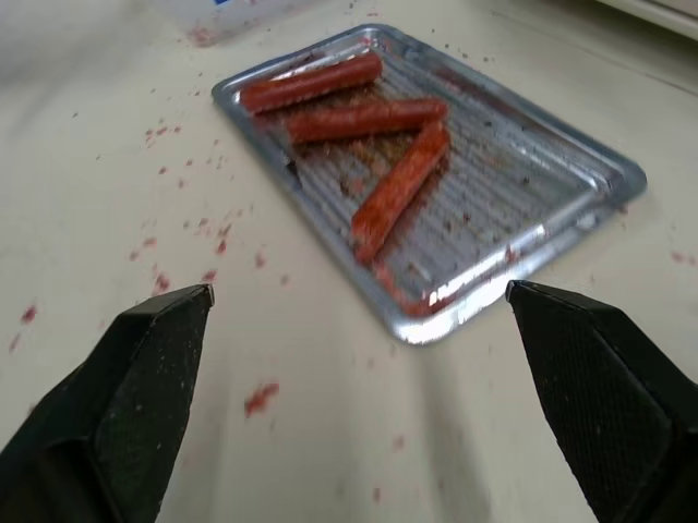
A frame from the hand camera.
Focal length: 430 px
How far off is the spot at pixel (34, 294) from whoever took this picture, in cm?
Roughly 21.0 centimetres.
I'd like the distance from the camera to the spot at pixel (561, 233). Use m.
About 0.195 metres from the camera.
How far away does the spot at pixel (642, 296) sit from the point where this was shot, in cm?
17.5 centimetres from the camera.
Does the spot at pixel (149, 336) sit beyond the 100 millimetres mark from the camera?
No.
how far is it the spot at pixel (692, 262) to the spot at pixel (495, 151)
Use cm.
About 10.3 centimetres apart.
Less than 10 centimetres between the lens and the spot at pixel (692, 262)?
No.
